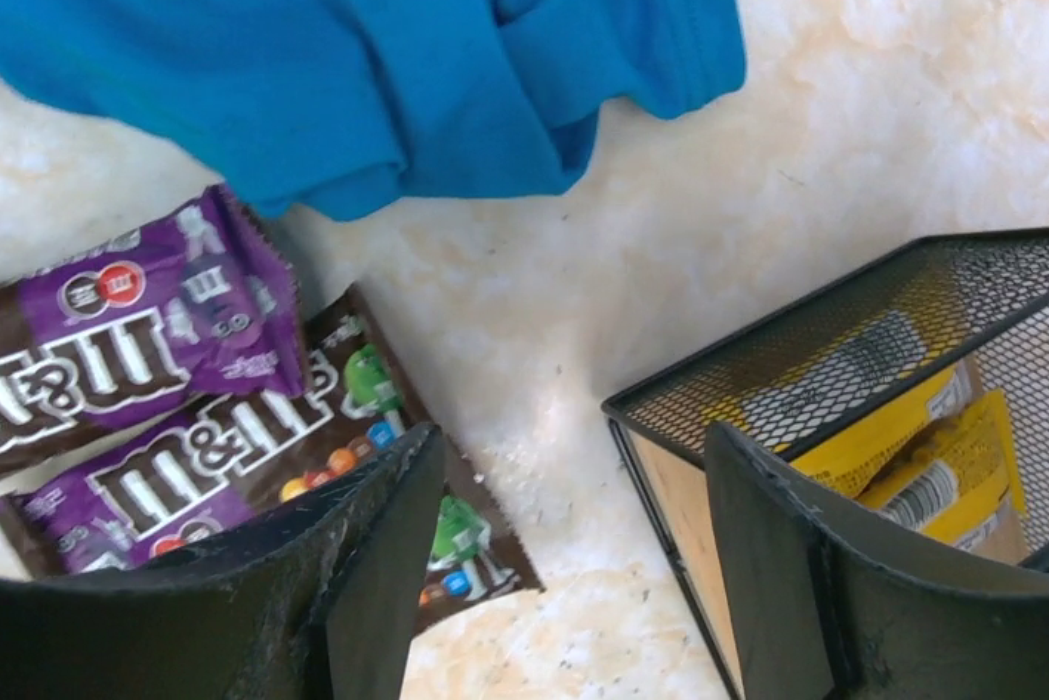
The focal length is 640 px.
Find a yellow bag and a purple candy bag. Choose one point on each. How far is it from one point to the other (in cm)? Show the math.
Yellow bag: pixel (943, 489), depth ≈ 23.4 cm
Purple candy bag: pixel (150, 323), depth ≈ 16.7 cm
Difference in the image plane ≈ 25.3 cm
Depth difference = 23.4 - 16.7 = 6.7 cm
Total distance = √(difference in the image plane² + depth difference²) = √(25.3² + 6.7²) = 26.2 cm
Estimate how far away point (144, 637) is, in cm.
4.8
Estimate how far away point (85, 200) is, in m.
0.184
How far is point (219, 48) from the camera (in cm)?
14.8
